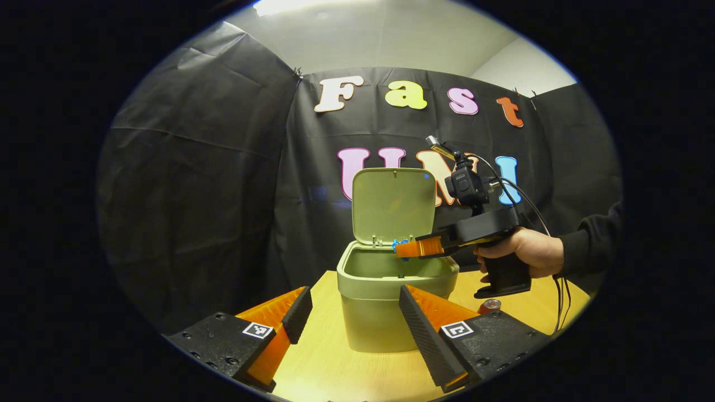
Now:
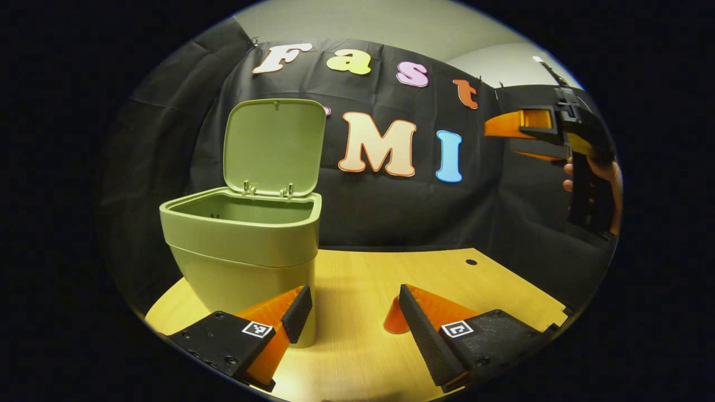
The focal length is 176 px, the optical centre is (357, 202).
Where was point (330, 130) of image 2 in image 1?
hidden
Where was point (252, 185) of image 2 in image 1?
[379, 239]
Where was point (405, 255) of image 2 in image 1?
[478, 275]
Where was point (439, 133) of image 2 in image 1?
[497, 159]
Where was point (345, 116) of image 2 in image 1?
[418, 155]
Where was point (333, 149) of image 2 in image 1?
hidden
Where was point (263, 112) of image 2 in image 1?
[383, 179]
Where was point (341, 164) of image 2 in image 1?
hidden
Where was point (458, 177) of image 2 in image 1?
[518, 199]
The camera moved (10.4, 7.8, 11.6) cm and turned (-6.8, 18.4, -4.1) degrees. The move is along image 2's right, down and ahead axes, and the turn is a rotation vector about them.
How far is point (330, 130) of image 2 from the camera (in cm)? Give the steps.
Same point in image 1: hidden, so can't triangulate
Depth by eye ≈ 64.0 cm
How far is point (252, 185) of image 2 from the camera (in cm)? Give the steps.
Same point in image 1: (379, 239)
Lens distortion: too large to triangulate
Depth by eye ≈ 27.3 cm
